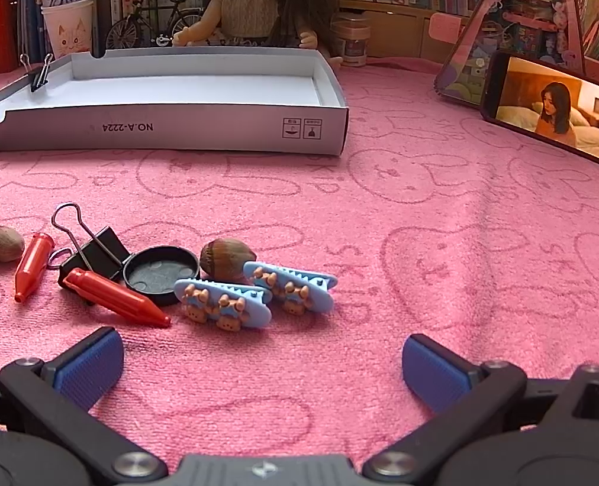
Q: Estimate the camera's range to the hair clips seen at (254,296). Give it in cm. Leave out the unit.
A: 16.8
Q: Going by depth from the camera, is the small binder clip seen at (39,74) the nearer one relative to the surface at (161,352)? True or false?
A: false
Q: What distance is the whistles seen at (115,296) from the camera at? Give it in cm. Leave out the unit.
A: 16.2
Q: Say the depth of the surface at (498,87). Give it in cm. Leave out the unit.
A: 41.5
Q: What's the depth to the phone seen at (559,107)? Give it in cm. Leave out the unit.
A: 38.4
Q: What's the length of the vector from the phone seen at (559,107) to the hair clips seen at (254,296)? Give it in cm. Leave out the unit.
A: 39.4
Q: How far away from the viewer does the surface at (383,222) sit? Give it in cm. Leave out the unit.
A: 24.5
